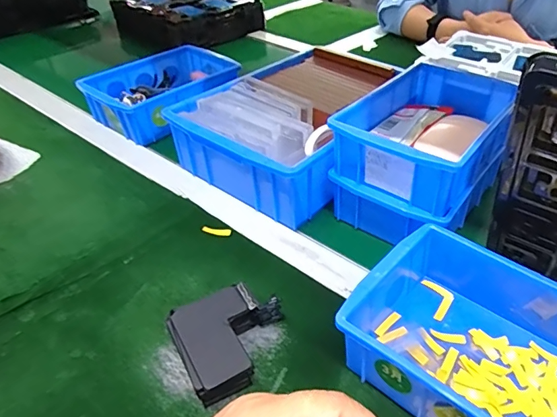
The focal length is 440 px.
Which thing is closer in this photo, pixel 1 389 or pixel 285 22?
pixel 1 389

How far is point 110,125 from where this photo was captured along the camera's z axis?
0.67 meters

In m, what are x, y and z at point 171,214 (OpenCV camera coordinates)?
(-0.115, 0.006, 0.499)

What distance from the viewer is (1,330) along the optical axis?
39.3 cm

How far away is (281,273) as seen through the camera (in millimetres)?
419

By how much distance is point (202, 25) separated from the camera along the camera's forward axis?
2.946 feet

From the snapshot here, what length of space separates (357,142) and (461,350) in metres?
0.20

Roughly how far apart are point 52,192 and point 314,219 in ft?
1.02

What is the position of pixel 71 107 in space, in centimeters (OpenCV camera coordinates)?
(-32.1, -16.0, 72.8)

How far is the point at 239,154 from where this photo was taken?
437 mm

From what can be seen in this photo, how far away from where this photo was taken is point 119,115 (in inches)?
23.96

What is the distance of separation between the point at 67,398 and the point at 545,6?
3.006 feet

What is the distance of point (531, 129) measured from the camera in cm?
25.7

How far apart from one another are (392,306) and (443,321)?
0.144 feet

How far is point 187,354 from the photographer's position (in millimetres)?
340

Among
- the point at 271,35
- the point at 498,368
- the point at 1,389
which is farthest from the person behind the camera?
the point at 271,35

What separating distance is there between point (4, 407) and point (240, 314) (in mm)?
177

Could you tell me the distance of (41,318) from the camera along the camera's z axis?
40.0 centimetres

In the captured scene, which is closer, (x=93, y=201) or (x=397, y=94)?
(x=397, y=94)

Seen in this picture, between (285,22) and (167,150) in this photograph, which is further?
(285,22)

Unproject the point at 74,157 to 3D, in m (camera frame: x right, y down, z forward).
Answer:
(-0.271, -0.070, 0.623)

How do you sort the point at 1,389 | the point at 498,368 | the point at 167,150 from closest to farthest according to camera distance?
the point at 498,368
the point at 1,389
the point at 167,150

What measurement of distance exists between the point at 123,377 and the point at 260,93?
35.6 centimetres
